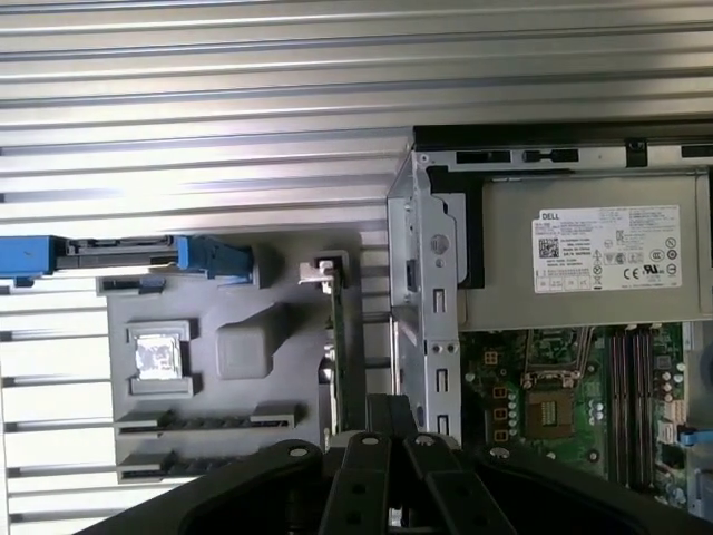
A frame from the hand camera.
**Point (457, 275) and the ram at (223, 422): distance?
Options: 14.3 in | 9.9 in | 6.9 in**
9.9 in

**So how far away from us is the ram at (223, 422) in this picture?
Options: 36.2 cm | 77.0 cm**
36.2 cm

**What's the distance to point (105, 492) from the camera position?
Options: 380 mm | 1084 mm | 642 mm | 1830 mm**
380 mm

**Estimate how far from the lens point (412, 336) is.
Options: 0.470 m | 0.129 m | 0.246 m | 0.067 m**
0.246 m

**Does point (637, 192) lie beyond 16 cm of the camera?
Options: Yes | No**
Yes

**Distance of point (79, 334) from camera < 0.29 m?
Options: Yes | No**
No

